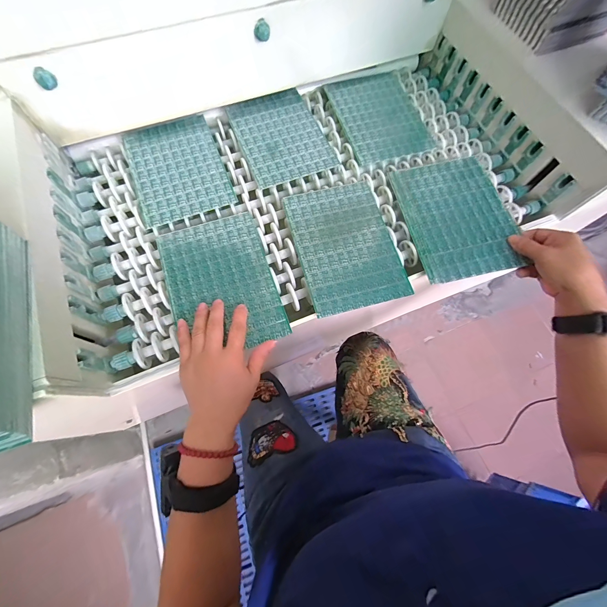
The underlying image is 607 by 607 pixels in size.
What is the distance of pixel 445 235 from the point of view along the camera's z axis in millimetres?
435

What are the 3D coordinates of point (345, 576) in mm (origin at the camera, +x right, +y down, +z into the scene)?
(32, 210, 225)

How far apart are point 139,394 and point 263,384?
78.9 cm

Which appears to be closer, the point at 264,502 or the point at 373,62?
the point at 264,502

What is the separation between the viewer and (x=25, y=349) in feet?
0.860

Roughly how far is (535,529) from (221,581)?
0.290 metres

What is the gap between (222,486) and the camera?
31.7 centimetres

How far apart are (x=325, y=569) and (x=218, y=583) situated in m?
0.131

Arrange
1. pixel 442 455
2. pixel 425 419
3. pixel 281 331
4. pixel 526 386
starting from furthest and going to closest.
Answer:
pixel 526 386, pixel 425 419, pixel 442 455, pixel 281 331

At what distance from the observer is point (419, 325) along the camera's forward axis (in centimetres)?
138.9

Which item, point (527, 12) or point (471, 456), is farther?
point (471, 456)

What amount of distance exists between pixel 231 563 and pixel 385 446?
0.255 meters

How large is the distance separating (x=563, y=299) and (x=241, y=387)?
42.9 cm

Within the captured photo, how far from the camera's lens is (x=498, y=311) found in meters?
1.405

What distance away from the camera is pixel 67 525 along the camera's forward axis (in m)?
1.519

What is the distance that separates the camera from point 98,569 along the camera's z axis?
3.689 ft

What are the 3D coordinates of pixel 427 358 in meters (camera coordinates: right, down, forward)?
(0.549, 0.244, 1.293)

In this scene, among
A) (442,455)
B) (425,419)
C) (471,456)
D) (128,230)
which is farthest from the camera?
(471,456)

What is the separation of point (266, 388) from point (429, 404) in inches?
36.12

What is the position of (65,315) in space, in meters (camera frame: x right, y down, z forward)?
(-0.269, 0.013, 0.324)

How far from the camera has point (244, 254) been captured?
1.356 feet

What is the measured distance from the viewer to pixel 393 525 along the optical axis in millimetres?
248

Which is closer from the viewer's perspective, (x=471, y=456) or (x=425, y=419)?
(x=425, y=419)
